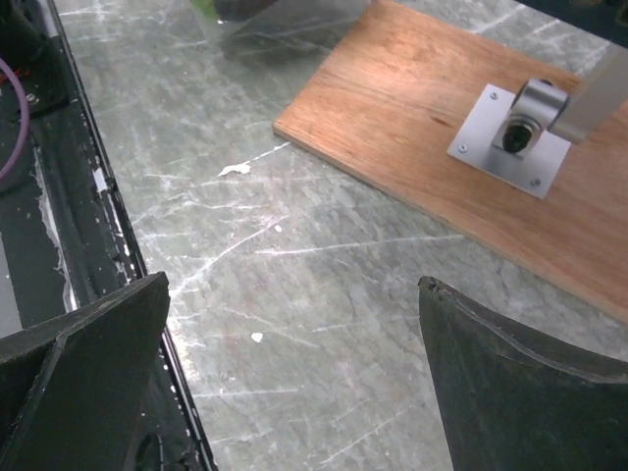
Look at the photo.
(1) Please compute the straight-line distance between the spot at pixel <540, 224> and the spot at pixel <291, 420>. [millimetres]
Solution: 283
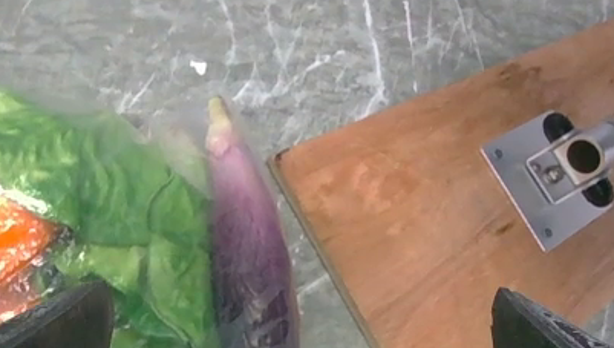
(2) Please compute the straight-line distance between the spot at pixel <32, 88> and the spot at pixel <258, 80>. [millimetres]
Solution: 154
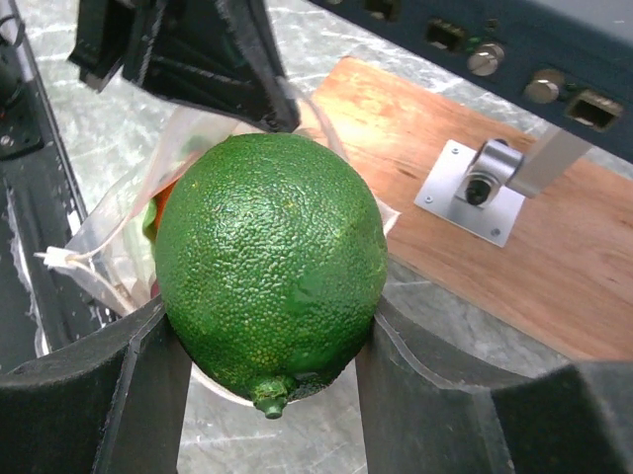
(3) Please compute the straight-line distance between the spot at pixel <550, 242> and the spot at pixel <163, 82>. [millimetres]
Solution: 405
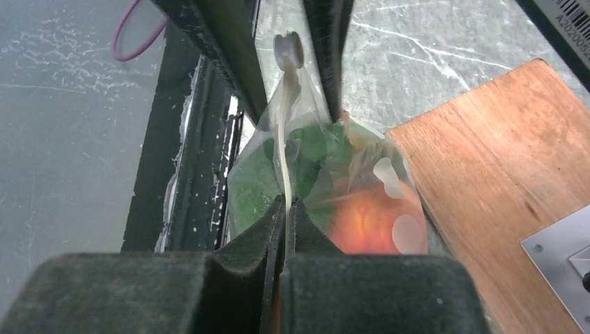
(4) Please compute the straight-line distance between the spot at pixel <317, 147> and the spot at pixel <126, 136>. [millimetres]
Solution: 335
